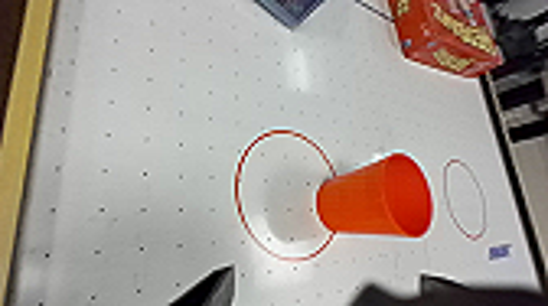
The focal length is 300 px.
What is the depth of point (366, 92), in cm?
39.5
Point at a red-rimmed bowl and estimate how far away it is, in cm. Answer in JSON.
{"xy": [272, 203], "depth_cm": 26.7}
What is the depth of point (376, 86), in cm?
41.2
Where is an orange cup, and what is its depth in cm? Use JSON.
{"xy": [376, 196], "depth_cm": 23.1}
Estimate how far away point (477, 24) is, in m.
0.559
